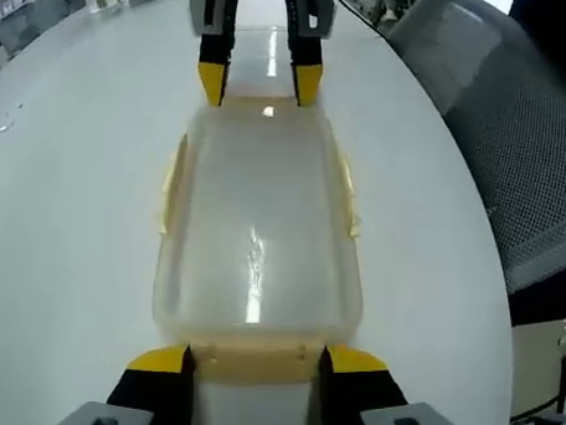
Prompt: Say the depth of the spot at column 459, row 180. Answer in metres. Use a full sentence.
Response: Measured from the camera, the spot at column 459, row 180 is 0.195 m away.

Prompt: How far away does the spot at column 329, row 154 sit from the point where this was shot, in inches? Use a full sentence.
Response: The spot at column 329, row 154 lies at roughly 7.2 in from the camera.

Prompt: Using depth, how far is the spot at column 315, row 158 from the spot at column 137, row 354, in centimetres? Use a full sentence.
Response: A straight line from the spot at column 315, row 158 to the spot at column 137, row 354 would be 16.6 cm long.

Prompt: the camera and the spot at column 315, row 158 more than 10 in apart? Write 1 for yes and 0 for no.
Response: 0

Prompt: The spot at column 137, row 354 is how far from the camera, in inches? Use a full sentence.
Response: From the viewpoint of this photo, the spot at column 137, row 354 is 4.3 in away.

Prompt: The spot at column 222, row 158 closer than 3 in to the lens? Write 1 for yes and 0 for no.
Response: 0

